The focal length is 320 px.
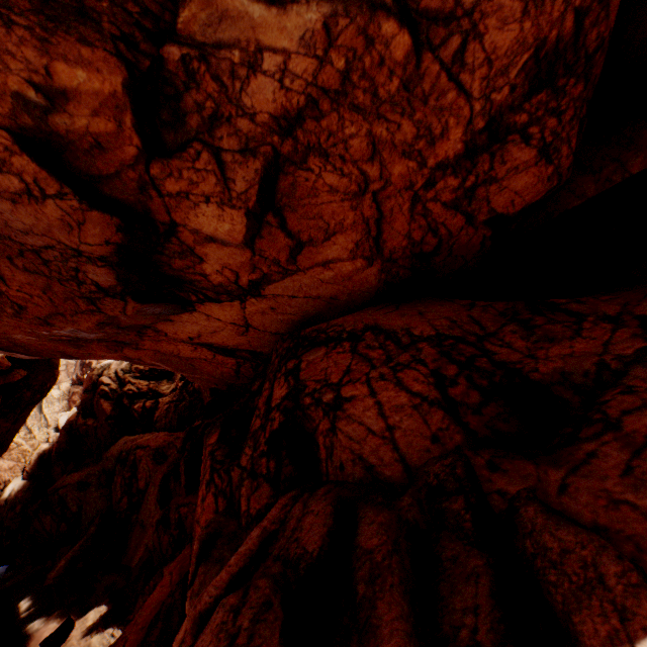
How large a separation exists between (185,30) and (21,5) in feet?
6.67

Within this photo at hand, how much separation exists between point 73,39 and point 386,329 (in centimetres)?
642

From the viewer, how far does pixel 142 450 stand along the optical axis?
26.5 meters

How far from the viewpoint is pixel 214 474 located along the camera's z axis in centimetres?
721

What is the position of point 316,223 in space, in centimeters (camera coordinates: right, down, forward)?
(-14, -208, 677)

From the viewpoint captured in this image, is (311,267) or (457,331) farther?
(311,267)

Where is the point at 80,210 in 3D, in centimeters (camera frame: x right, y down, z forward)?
(-464, -215, 617)

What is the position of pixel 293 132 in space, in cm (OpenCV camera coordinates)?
(-50, -321, 546)

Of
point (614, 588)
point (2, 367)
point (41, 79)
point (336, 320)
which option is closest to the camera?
point (614, 588)

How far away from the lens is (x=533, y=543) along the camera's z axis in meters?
3.33

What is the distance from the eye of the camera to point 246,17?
4.71 m

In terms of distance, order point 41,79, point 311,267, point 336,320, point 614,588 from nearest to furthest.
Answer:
point 614,588
point 41,79
point 336,320
point 311,267

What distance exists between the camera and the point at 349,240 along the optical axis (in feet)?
23.0

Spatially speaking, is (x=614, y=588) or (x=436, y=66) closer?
(x=614, y=588)

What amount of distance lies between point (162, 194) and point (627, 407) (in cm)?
790

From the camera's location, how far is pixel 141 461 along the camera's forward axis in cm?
2597

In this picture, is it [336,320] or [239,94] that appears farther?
[336,320]

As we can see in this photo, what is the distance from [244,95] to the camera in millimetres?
5086

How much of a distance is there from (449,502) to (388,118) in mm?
5766

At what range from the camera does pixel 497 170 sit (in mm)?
6023

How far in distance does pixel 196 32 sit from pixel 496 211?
614 centimetres

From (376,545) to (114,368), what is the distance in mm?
43701

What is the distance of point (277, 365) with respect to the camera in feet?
24.4
